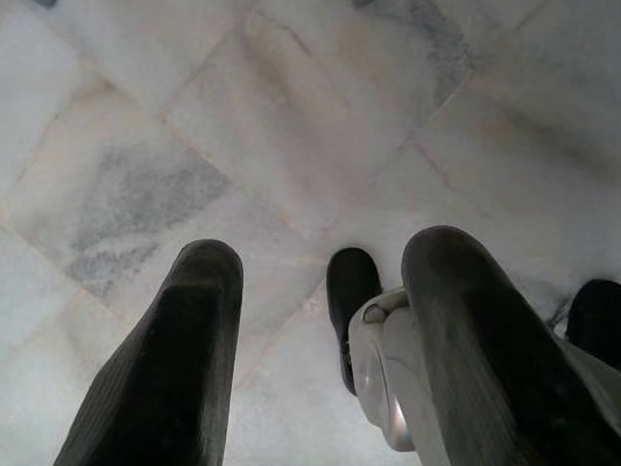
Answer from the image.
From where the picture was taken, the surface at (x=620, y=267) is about sixty-three centimetres away.
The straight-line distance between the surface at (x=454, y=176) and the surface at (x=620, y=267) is twenty-four centimetres.
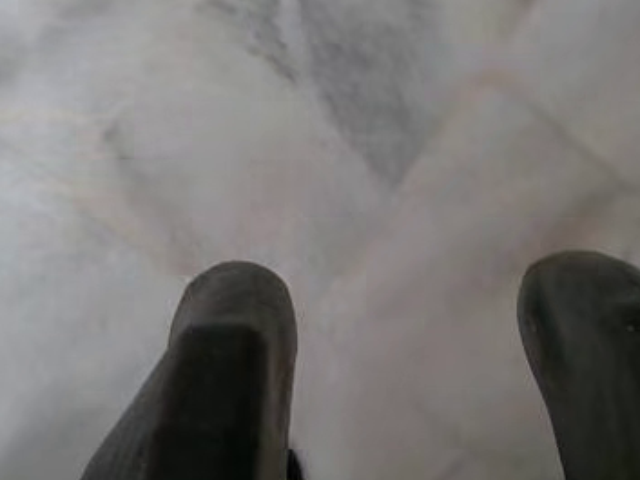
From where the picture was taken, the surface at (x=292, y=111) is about sixty-seven centimetres away.
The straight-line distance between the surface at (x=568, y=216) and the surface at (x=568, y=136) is seven centimetres.
